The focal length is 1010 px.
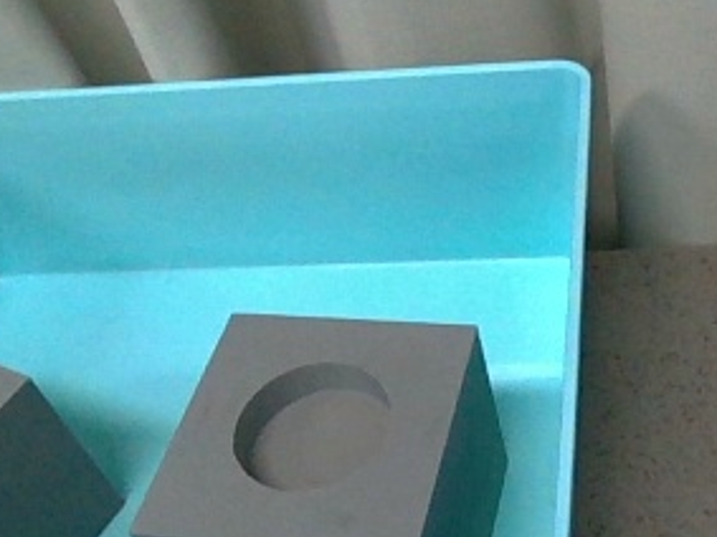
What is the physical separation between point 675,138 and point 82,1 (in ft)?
0.84

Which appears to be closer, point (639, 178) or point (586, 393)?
point (586, 393)

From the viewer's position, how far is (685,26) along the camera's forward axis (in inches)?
15.15

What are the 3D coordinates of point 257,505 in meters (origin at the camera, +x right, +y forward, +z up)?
(-0.030, 0.303, -0.071)

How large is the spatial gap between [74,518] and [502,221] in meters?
0.22

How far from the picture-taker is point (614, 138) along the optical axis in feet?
1.46

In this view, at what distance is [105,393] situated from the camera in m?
0.47

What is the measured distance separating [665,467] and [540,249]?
13.1 cm

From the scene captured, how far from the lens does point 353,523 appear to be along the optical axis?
0.952ft

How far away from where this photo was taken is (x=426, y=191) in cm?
45.6

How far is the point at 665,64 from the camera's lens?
40.1 centimetres

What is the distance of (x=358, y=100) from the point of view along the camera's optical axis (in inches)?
16.94

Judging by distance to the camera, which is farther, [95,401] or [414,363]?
[95,401]

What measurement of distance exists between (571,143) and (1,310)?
0.959 feet

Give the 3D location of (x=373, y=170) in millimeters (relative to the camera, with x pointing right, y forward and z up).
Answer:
(8, 454, 42)

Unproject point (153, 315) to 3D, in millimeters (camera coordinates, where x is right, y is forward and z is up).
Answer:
(-95, 499, -23)

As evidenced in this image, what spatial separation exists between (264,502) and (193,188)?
0.691 ft

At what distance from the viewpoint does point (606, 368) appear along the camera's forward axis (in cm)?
41.3

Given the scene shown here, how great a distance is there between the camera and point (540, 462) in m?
0.39

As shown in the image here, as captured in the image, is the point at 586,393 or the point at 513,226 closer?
the point at 586,393

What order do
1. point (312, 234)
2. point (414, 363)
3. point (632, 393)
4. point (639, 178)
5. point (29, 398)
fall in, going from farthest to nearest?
point (312, 234), point (639, 178), point (632, 393), point (29, 398), point (414, 363)

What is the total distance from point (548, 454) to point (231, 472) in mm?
134

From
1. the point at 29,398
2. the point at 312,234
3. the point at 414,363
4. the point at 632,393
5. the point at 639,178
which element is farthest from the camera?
the point at 312,234
